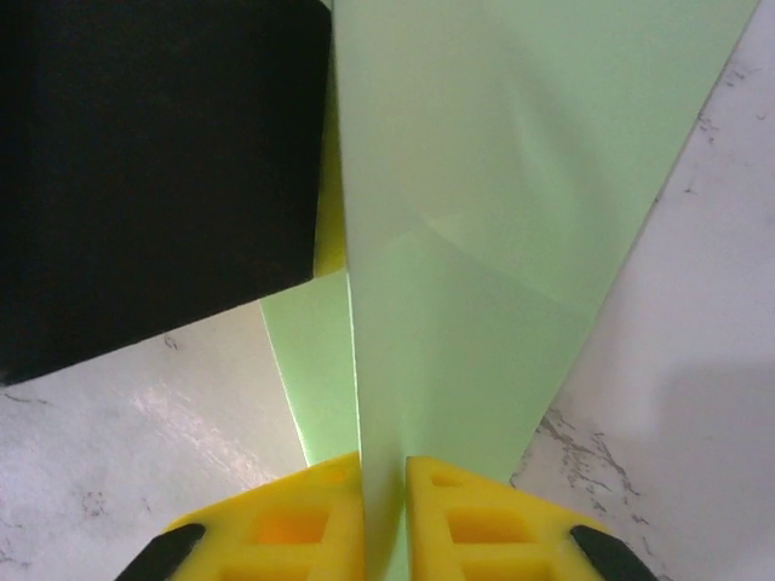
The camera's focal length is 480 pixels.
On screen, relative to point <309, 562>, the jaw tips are higher.
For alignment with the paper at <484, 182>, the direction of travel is right.
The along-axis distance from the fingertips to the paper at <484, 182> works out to 34 mm.
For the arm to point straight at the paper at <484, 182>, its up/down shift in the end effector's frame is 51 mm up.
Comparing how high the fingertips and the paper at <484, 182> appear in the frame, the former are lower.
